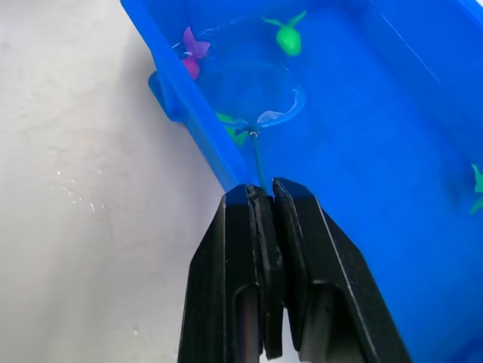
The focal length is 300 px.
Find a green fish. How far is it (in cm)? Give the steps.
Location: (287, 37)
Opposite edges: (286, 23), (293, 56)
Apparent span = √((293 − 286)² + (56 − 23)²) = 34 px
True span ≈ 2.6 cm
Distance = focal length × true span ÷ apparent span = 300 × 2.6 ÷ 34 = 22.9 cm
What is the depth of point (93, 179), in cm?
19.0
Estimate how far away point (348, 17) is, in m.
0.23
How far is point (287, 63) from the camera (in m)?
0.21
